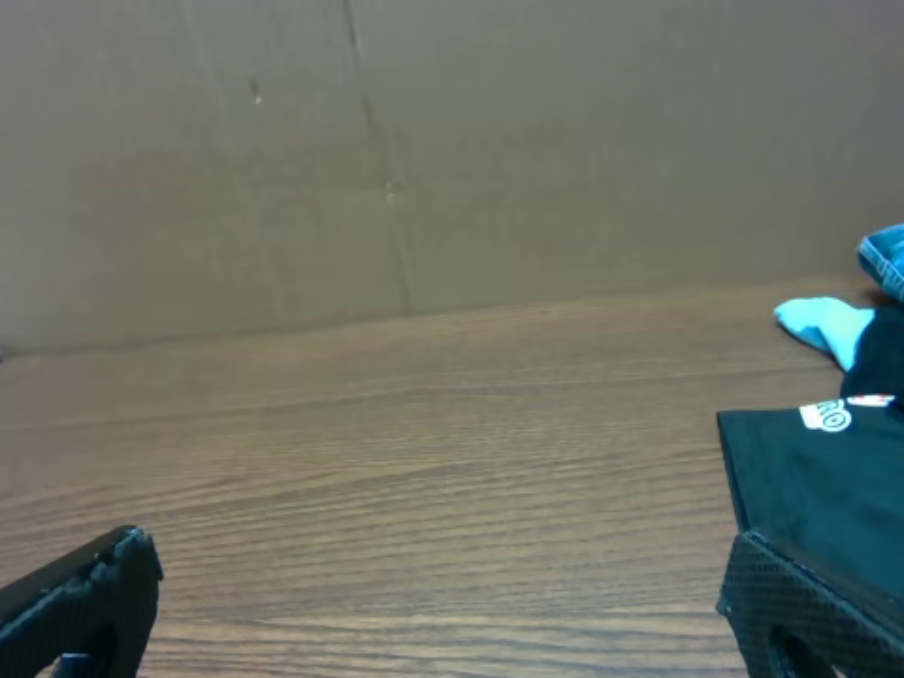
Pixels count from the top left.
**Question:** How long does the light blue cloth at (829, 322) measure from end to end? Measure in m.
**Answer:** My estimate is 0.07 m.

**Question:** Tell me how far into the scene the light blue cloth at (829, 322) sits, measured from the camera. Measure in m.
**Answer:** It's 0.46 m away.

